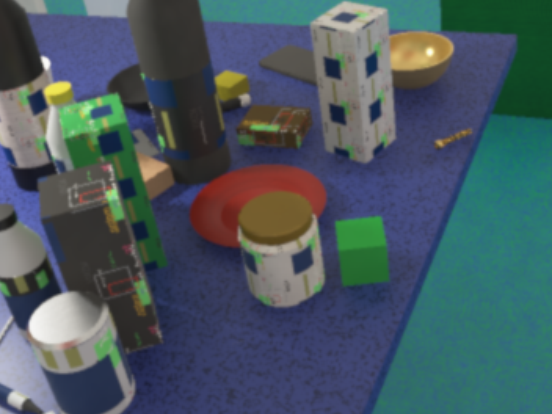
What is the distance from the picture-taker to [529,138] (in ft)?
7.89

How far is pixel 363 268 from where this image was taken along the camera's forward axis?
0.86 metres

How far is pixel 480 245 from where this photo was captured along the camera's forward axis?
2054mm

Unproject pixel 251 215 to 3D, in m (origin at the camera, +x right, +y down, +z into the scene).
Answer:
(-0.025, 0.009, 0.832)

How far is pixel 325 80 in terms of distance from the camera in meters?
1.02

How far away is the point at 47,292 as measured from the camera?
84.7cm

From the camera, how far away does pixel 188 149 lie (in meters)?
1.04

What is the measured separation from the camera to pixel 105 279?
77.9cm

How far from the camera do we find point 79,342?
0.70 m

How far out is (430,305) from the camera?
6.266 feet
